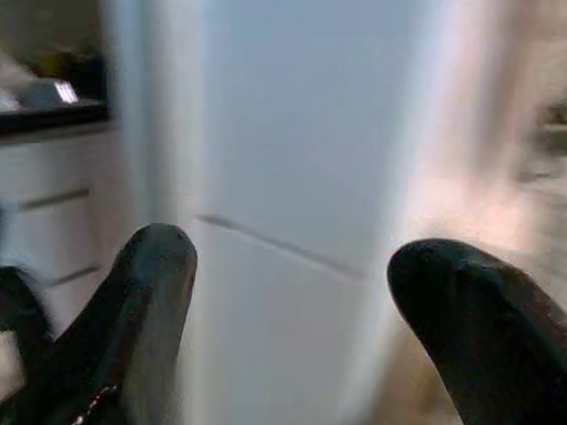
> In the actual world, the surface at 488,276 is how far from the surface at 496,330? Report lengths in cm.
1.0cm.
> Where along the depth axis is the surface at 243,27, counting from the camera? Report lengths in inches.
8.9in.
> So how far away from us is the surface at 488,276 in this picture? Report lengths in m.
0.077m.
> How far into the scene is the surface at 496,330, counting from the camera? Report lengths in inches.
2.7in.
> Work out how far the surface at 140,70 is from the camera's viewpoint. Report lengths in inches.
10.4in.
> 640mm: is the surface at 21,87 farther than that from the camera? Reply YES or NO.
YES.
